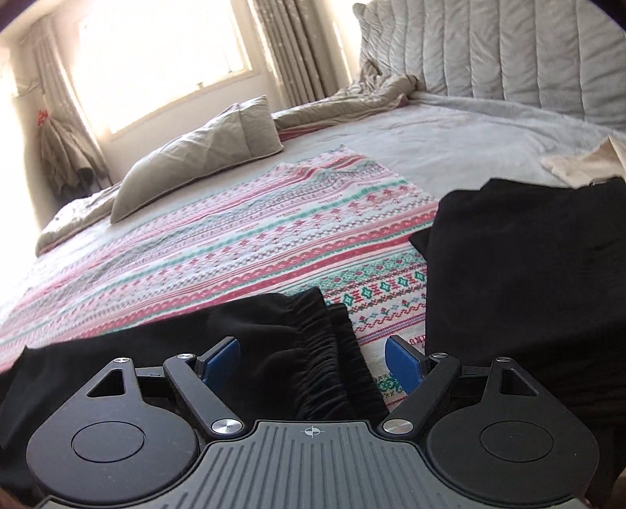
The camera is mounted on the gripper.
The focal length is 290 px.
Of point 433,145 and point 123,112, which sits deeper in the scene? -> point 123,112
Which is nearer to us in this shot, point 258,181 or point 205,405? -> point 205,405
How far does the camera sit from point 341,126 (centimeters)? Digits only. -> 88.7
